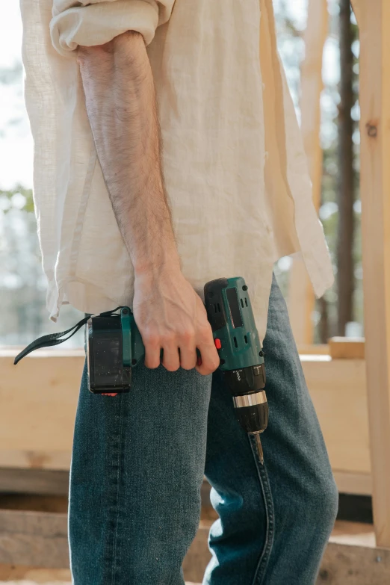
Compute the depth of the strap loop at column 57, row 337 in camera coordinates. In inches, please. 39.3 inches
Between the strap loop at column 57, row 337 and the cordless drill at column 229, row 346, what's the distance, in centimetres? 21.0 centimetres
